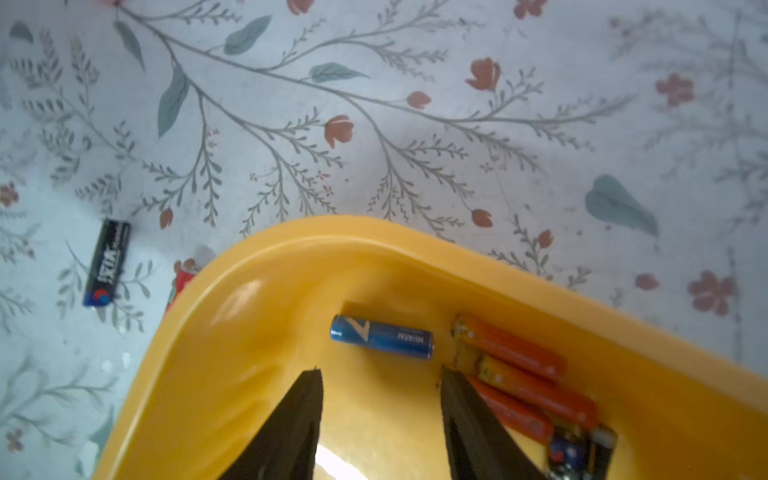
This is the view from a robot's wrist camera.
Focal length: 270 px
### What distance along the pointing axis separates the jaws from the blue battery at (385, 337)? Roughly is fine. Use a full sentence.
For the fingertips to be even with the blue battery at (385, 337), the arm must advance 2 centimeters.

